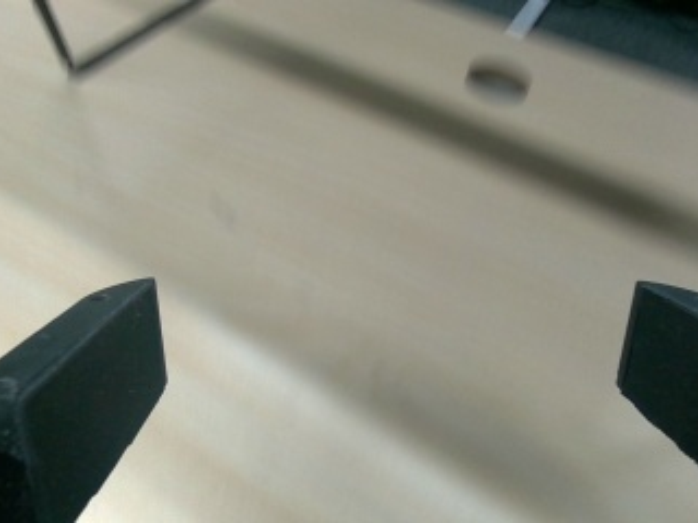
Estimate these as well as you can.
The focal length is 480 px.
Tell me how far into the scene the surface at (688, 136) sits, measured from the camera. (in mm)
523 millimeters.
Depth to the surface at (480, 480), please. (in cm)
30.3 centimeters.
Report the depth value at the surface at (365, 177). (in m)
0.453 meters.
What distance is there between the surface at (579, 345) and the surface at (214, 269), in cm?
29.2 centimeters.
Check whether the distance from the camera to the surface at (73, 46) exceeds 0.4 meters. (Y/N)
Y.
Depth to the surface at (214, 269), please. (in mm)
383 millimeters.
